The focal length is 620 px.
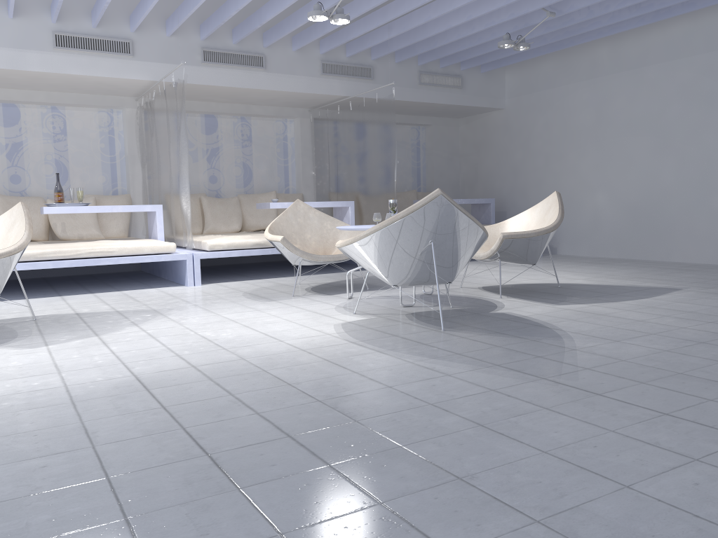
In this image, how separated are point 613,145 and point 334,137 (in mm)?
3316

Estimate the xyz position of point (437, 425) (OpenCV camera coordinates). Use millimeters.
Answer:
(237, 476, 1889)

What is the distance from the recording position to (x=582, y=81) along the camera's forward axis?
7575 mm

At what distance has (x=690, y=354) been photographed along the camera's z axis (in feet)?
8.76

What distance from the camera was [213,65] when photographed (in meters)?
6.58

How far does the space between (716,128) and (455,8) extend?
2931mm

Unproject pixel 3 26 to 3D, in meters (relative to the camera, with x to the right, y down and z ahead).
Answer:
(-3.19, -2.18, 5.59)

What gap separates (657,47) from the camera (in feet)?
22.0

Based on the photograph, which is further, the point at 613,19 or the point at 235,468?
the point at 613,19

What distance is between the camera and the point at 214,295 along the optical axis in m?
4.93

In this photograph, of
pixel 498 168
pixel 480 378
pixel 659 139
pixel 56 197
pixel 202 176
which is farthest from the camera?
pixel 498 168

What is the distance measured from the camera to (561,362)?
2597 millimetres

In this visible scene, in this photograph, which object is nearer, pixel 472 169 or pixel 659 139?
pixel 659 139

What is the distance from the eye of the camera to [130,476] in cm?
158

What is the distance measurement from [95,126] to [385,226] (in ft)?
16.8

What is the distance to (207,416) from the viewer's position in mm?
2029

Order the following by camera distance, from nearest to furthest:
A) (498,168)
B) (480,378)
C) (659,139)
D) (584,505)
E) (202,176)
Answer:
(584,505)
(480,378)
(659,139)
(202,176)
(498,168)

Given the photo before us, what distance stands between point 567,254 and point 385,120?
303 cm

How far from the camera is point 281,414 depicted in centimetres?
203

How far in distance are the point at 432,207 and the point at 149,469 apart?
2.09 meters

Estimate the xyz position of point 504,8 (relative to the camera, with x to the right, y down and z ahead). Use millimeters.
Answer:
(1423, -2555, 6083)

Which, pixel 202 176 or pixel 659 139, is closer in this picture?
pixel 659 139

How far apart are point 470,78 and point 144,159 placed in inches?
172
